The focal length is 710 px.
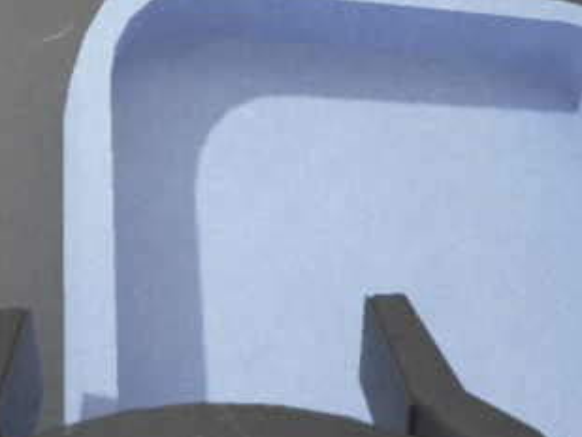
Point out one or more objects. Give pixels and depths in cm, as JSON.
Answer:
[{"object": "tray", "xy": [451, 206], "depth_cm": 23.4}]

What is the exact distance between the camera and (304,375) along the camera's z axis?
0.661 ft

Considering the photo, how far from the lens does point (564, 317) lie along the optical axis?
0.24 metres

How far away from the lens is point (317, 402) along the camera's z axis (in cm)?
20.1

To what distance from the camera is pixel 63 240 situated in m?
0.18

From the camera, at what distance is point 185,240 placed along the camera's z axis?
0.641 ft
